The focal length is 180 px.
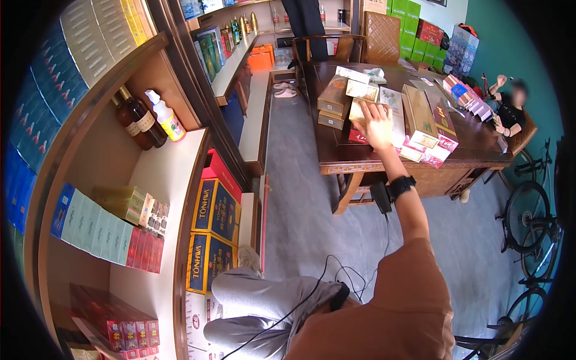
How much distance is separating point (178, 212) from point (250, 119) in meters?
1.114

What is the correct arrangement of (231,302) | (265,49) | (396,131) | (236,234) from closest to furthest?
(231,302) < (396,131) < (236,234) < (265,49)

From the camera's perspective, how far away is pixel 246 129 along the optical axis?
1343 mm

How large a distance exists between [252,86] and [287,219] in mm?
1325

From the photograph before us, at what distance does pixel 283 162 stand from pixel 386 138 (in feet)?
3.524

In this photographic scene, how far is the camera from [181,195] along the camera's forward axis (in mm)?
493

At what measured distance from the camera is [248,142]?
126.8cm

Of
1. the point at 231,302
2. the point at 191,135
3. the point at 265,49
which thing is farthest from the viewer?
the point at 265,49

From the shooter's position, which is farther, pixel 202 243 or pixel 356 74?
pixel 202 243

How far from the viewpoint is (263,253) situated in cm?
107.6

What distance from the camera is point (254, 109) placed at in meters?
1.461

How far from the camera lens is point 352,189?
865mm

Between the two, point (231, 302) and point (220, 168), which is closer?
point (231, 302)

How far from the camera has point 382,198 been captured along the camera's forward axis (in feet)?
1.170

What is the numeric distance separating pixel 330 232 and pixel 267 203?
1.504 feet

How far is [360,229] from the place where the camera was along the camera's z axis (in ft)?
3.611

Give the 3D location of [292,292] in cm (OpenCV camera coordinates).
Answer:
(1.2, 30.1, 44.0)

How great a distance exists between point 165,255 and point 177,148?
15.30 inches

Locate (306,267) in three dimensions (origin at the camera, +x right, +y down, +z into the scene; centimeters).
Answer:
(11.0, 50.6, 102.0)

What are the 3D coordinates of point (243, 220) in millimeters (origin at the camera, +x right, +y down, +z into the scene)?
(-246, 209, 991)

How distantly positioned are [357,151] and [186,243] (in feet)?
2.031

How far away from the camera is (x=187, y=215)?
0.479m

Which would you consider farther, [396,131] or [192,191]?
[192,191]
